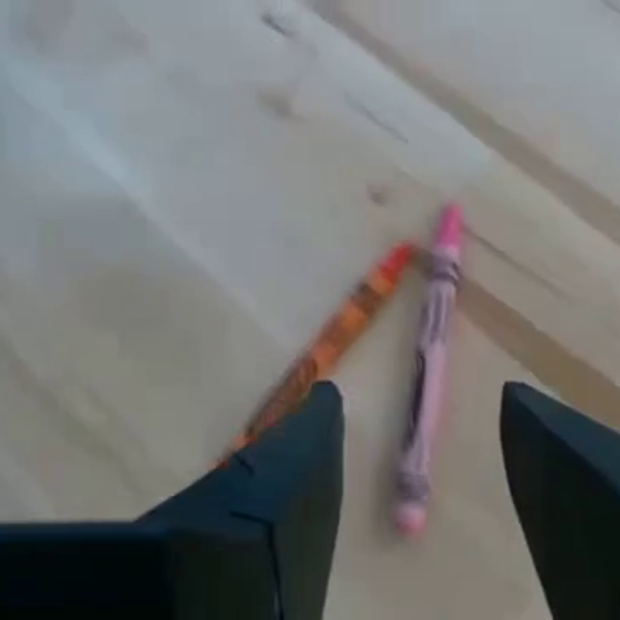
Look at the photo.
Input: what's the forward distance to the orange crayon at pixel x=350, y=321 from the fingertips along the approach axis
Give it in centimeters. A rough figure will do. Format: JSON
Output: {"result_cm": 6}
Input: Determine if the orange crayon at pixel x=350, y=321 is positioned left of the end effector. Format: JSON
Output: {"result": true}
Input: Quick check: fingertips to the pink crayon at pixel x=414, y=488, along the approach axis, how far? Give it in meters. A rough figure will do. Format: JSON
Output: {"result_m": 0.03}
